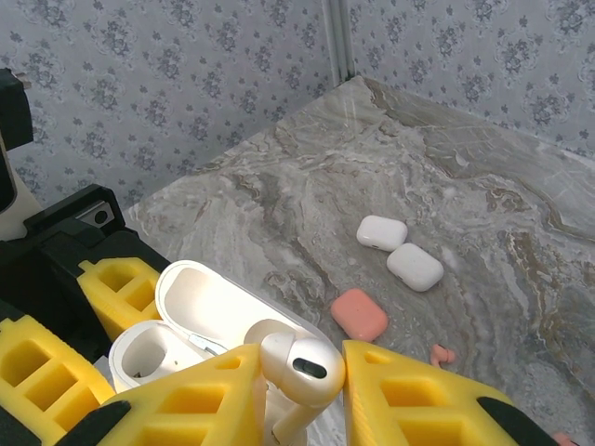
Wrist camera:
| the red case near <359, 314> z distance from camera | 38.1 cm |
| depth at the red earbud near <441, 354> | 34.3 cm |
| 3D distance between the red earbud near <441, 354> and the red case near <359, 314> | 8.6 cm |
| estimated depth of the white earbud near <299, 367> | 8.1 cm |
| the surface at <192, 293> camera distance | 10.7 cm |
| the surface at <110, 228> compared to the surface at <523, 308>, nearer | the surface at <110, 228> |
